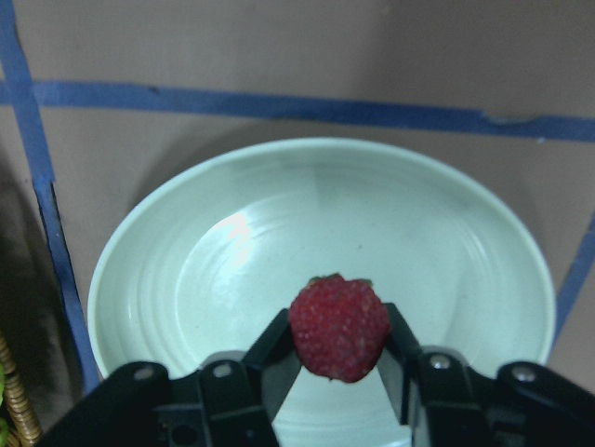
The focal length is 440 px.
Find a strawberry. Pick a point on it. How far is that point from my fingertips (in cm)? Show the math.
Where the fingertips would meet: at (336, 327), depth ≈ 15.9 cm
Strawberry: at (339, 323), depth ≈ 12.0 cm
Forward = object depth − fingertip depth = 12.0 − 15.9 = -3.9 cm
Right of the fingertips ≈ -0.2 cm
Down from the fingertips ≈ -1.1 cm
Distance = √(forward² + right² + down²) = √((-3.9)² + (-0.2)² + (-1.1)²) = 4.1 cm
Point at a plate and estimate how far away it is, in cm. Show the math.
Location: (218, 250)
Opposite edges: (100, 259), (541, 255)
Span in pixels = √((541 − 100)² + (259 − 255)²) = 441 px
Physical span ≈ 16.7 cm
Distance = focal length × physical span ÷ span in pixels = 440 × 16.7 ÷ 441 = 16.7 cm
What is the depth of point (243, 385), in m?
0.100
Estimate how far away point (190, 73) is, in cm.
15.7
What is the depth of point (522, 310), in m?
0.188
